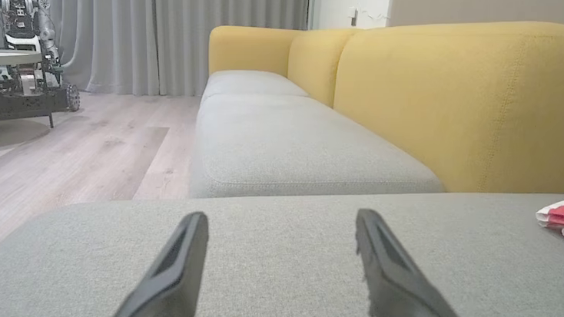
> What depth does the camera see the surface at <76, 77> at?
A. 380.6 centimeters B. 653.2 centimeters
A. 380.6 centimeters
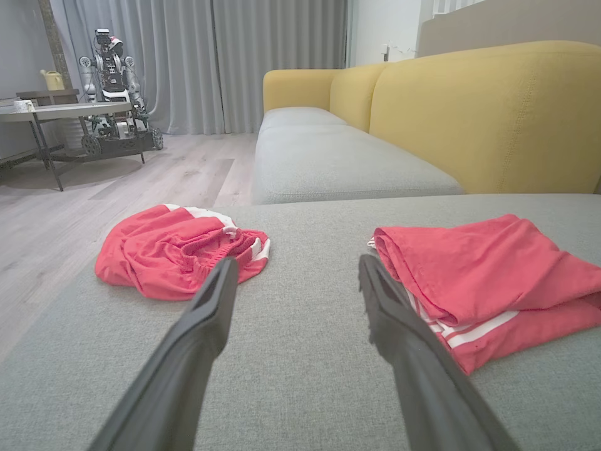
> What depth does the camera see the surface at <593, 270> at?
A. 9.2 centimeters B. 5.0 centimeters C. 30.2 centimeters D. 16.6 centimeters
C. 30.2 centimeters
